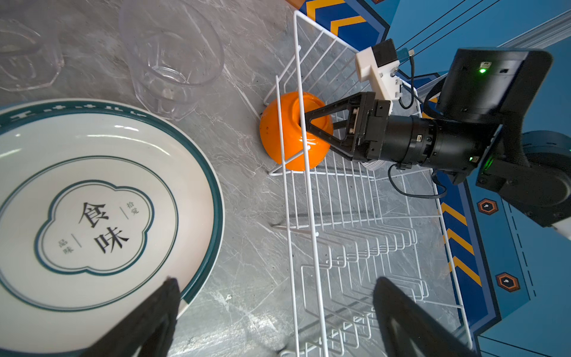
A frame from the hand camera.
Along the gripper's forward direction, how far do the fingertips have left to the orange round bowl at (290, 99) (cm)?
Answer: ~21.8 centimeters
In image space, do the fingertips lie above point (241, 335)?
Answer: yes
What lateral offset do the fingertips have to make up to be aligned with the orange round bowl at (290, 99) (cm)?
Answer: right by 1.9 centimeters
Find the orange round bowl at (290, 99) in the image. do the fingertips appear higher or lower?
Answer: lower
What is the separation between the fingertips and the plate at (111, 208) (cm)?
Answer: ~17.0 centimeters
